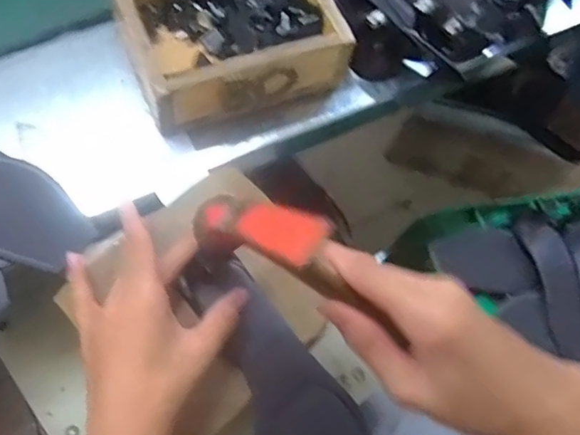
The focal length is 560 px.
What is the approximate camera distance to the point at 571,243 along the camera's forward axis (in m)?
0.727

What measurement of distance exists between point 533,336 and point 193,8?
1.745 ft

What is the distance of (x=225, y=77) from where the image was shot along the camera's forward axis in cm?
46.8

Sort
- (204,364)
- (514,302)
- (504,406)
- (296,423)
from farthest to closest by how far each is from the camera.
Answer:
(514,302) > (296,423) > (204,364) > (504,406)

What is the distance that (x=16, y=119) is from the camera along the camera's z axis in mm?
487

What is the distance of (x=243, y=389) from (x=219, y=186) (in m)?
0.162

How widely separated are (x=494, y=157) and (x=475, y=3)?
0.847 m

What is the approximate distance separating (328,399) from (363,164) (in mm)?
1150

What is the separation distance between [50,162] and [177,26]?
181 millimetres

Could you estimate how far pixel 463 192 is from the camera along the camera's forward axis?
4.756ft

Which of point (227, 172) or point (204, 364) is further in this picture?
point (227, 172)

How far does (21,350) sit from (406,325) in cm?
38.9

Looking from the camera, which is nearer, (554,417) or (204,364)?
(554,417)

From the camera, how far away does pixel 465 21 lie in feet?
1.775

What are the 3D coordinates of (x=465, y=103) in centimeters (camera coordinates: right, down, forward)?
(35.6, -23.5, 123.1)

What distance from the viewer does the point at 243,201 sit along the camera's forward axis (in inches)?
17.89

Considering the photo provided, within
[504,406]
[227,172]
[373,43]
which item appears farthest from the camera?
[373,43]

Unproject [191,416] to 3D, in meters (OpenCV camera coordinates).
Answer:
(-0.067, 0.133, 0.364)

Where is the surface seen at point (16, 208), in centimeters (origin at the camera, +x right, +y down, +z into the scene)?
(-22.9, -0.7, 44.0)

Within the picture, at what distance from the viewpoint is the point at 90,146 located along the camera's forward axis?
490 millimetres

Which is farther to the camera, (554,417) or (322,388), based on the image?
(322,388)

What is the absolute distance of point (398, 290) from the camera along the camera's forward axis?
29.4cm

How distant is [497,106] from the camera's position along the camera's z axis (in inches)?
47.54
